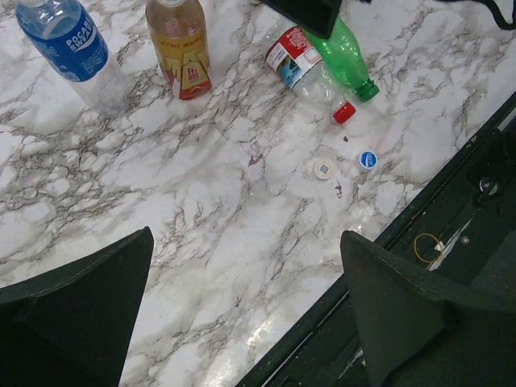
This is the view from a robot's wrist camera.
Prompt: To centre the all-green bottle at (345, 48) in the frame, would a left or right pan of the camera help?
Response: right

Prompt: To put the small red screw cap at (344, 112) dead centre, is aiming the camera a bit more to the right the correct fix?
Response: yes

